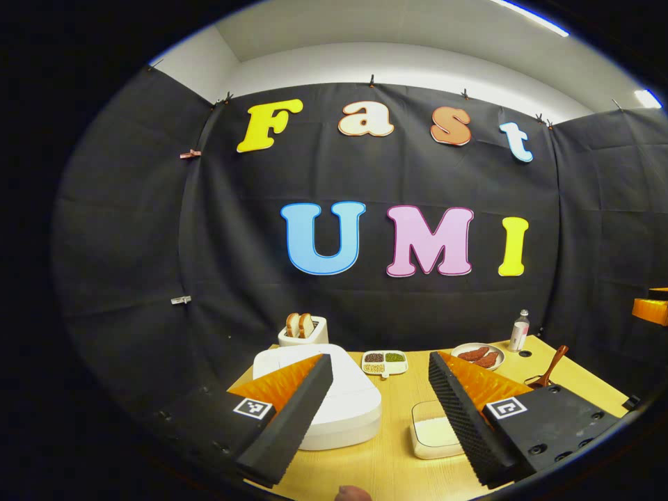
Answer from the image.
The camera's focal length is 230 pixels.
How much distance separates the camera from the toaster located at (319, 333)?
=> Approximately 67.3 cm.
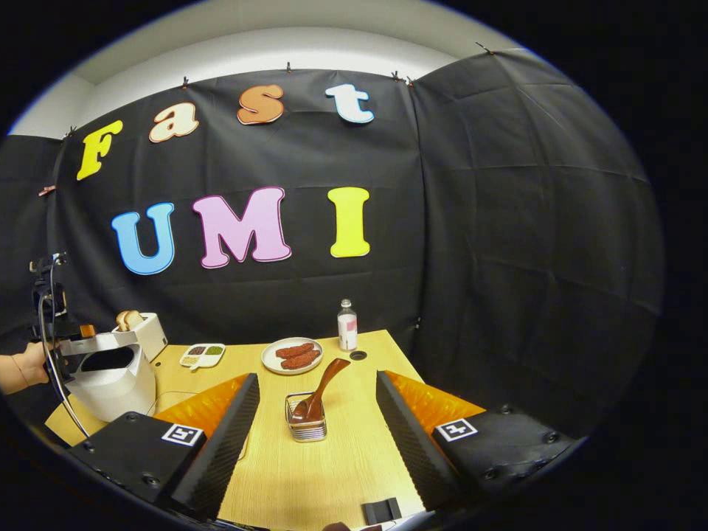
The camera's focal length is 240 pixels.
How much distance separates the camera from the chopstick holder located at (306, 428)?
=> Approximately 33.8 cm.
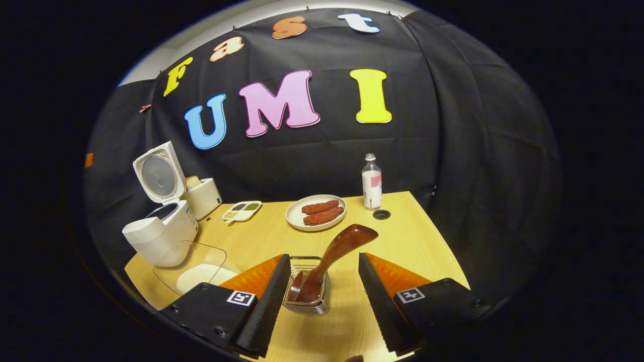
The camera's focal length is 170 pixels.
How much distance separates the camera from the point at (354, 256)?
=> Approximately 32.0 cm.
